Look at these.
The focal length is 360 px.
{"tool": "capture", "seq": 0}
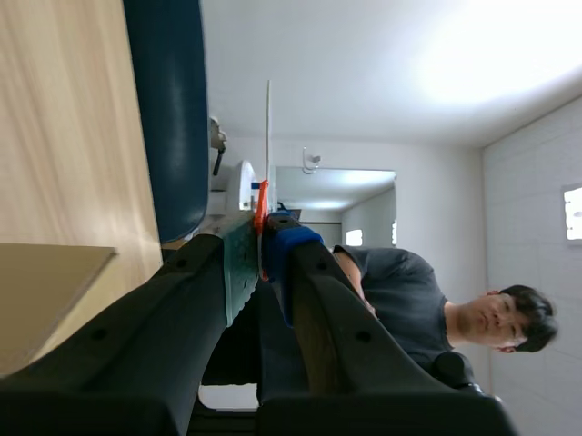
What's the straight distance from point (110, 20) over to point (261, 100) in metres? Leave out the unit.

1.84

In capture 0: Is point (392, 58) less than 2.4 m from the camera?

Yes.

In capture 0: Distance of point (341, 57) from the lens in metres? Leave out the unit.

1.69

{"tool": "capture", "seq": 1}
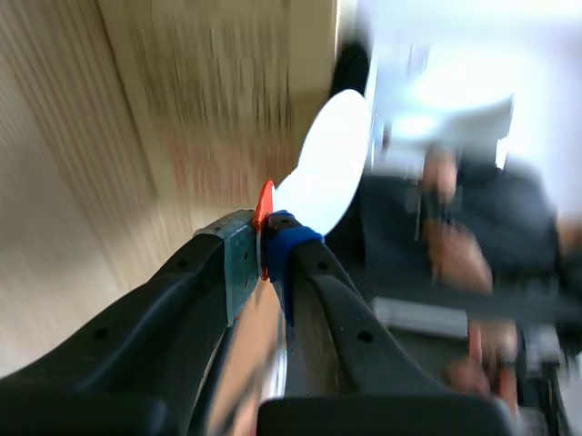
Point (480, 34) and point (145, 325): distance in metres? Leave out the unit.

2.82

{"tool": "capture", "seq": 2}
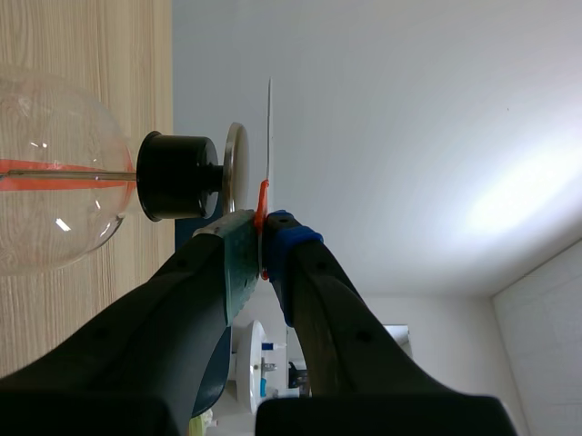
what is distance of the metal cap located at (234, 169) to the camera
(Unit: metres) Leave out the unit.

0.14

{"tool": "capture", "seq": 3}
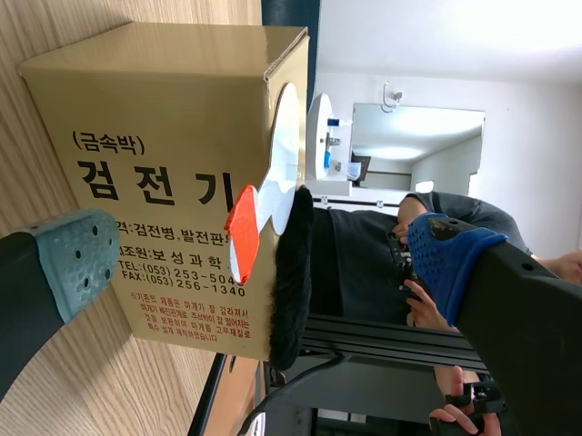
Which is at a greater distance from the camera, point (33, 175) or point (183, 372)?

point (183, 372)

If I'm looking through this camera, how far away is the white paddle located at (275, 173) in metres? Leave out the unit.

0.15

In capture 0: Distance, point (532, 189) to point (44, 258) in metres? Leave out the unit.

2.64

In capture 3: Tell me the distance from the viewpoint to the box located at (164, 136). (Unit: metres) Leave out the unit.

0.14

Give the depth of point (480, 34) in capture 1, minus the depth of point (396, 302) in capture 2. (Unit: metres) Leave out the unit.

-0.46

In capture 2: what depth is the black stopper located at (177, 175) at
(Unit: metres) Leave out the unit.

0.14

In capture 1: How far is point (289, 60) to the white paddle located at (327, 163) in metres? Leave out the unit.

0.05

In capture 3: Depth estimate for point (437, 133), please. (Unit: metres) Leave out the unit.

2.74

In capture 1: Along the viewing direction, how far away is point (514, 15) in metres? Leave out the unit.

2.04

